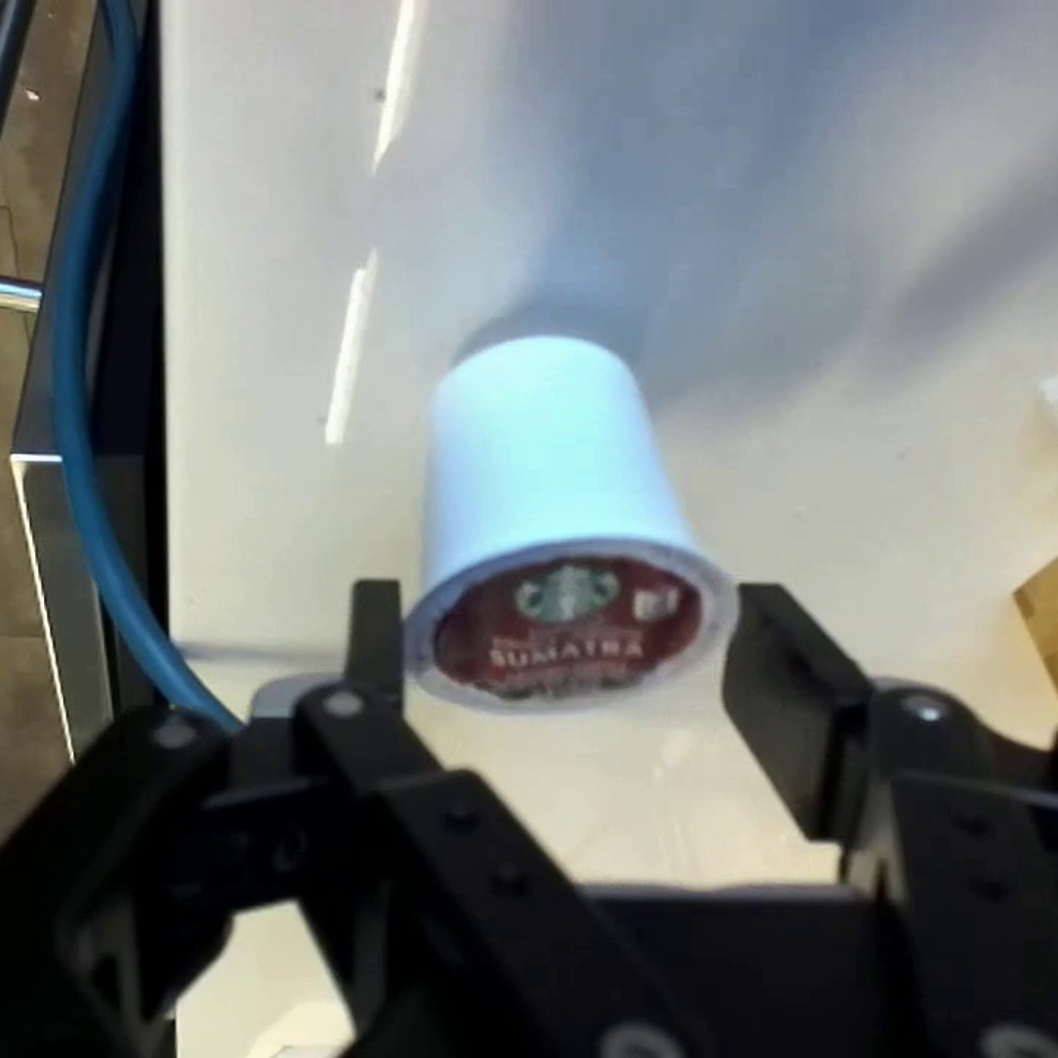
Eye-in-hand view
Prompt: Confirm or deny: the small white container is wider than 2.8 cm.
Response: Yes

Prompt: how long the small white container is? [cm] Reply in plain English.
Response: It's about 5.9 cm long.

Prompt: Compute the depth of the small white container in camera coordinates. [cm] Reply in plain English.
Response: It's about 15.5 cm away.

